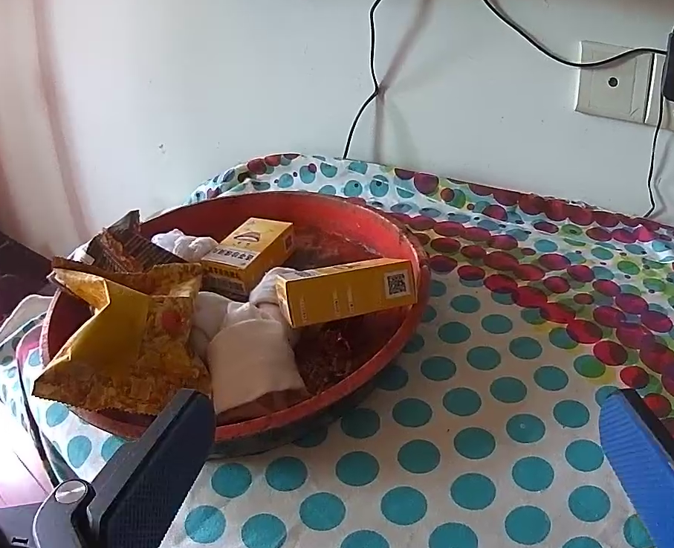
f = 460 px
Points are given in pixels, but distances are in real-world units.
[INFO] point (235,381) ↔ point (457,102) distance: 43 centimetres.
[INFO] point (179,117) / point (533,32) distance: 63 centimetres.
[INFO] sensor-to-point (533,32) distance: 43 centimetres.
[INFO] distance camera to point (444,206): 52 centimetres.
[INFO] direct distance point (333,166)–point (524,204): 24 centimetres.
